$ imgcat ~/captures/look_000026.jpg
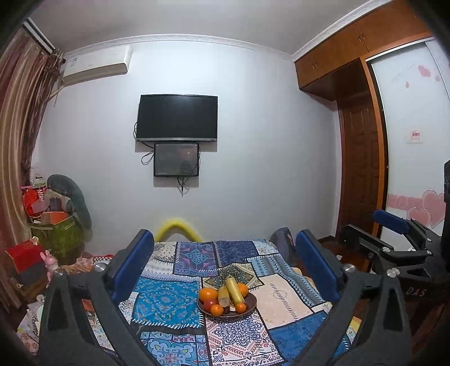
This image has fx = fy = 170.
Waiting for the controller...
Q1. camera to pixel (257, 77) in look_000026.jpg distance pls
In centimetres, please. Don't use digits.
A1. one hundred sixty-five centimetres

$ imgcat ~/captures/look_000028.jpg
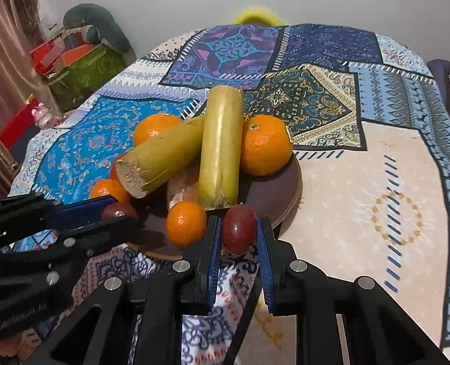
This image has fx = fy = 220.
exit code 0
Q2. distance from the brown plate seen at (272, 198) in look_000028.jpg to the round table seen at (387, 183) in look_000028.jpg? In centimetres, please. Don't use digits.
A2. eleven centimetres

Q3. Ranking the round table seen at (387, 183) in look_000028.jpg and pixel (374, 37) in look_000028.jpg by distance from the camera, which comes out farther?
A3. pixel (374, 37) in look_000028.jpg

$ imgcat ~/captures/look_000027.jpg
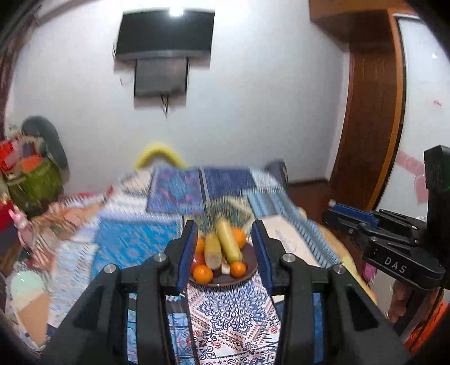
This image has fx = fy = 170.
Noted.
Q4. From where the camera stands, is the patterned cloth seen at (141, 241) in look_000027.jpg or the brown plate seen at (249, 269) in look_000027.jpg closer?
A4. the brown plate

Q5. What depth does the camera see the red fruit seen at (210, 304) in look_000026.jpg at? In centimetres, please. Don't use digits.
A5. forty-two centimetres

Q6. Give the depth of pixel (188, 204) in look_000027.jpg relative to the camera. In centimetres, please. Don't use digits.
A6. fifty-nine centimetres

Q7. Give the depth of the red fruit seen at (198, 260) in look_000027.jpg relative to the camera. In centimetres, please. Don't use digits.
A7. thirty-two centimetres

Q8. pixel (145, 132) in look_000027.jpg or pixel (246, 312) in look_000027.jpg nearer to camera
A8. pixel (246, 312) in look_000027.jpg

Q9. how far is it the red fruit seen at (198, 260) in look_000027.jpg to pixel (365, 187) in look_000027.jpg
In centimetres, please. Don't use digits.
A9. two hundred three centimetres

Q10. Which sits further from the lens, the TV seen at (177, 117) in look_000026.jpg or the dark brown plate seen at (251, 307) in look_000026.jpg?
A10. the TV

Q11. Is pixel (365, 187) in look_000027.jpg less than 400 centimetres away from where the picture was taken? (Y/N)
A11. Y

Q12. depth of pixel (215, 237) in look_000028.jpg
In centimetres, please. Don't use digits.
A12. ten centimetres

